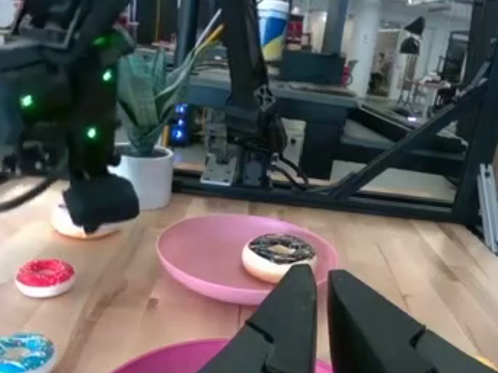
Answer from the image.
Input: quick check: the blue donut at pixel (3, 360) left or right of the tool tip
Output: left
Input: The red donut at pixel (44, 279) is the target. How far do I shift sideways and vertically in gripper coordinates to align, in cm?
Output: 21.5 centimetres to the left, 13.7 centimetres down
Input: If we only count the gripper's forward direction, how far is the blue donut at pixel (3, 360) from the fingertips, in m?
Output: 0.151 metres
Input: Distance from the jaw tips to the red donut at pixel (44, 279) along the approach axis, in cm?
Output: 25.9 centimetres
